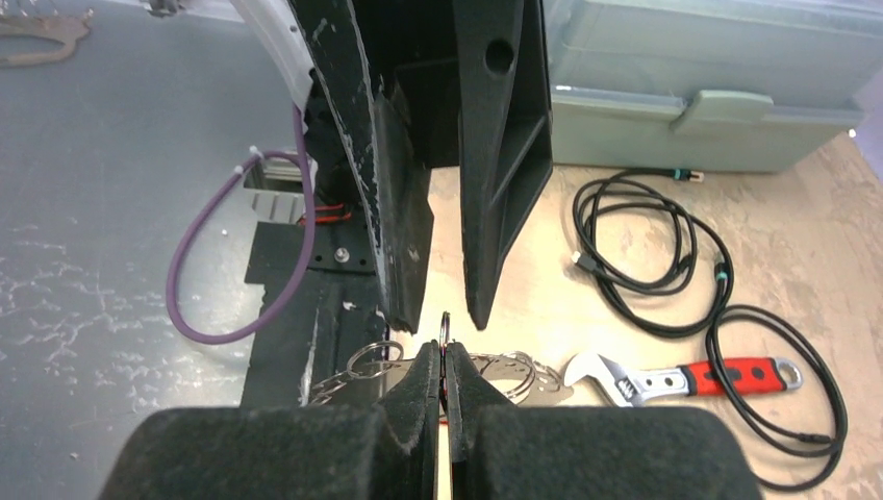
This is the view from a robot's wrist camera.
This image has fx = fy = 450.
To place the red-handled wrench at (677, 377) at the keys at (520, 375), which direction across the image would it travel, left or right?
Answer:
Left.
Suppose the gripper extends 300 mm forward. Do the fingertips end up beyond the point level with the keys at (520, 375)? (Y/N)
Answer:
Y.
